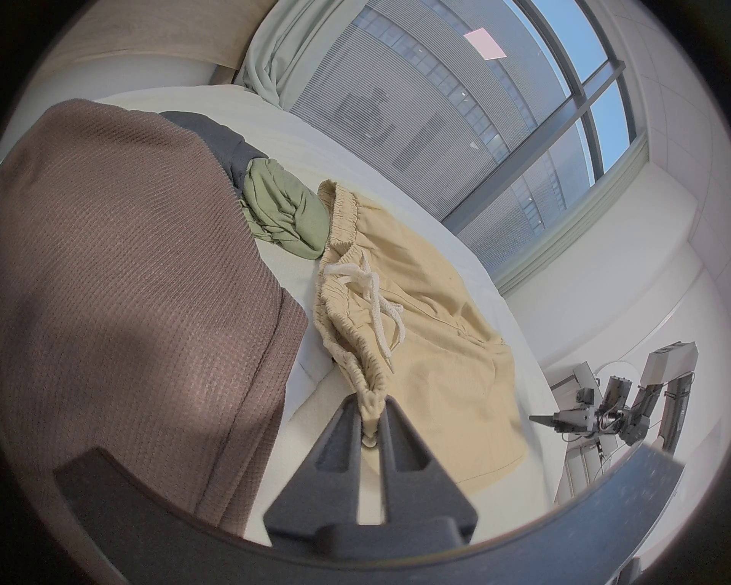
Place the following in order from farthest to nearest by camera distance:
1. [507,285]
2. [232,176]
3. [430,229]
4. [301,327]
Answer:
[507,285]
[430,229]
[232,176]
[301,327]

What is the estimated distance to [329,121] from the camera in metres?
0.83

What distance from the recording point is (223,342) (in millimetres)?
73

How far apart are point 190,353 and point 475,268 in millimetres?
1178

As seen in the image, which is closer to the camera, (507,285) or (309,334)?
(309,334)

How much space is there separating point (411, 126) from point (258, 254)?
1261 millimetres

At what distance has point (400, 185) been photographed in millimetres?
1192

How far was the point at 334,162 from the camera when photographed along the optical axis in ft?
1.57

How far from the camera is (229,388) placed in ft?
0.22

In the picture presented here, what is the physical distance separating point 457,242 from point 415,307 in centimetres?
108.7

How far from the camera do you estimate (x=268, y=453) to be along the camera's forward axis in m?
0.07

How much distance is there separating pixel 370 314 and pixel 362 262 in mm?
51

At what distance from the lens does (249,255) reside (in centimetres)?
10.7

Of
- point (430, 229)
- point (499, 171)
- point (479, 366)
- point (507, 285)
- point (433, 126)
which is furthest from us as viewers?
point (507, 285)

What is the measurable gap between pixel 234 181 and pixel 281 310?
13.3cm

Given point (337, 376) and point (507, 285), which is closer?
point (337, 376)

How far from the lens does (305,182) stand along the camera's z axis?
0.958ft

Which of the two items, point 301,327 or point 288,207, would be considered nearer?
point 301,327

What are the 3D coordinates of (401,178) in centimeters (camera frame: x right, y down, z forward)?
(23.5, -74.0, 115.5)

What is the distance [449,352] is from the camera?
0.22 meters

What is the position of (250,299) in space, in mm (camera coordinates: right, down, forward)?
(-60, 3, 93)

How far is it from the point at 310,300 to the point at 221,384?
0.11m

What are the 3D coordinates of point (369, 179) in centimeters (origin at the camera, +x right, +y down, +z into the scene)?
(1.4, -40.0, 63.2)
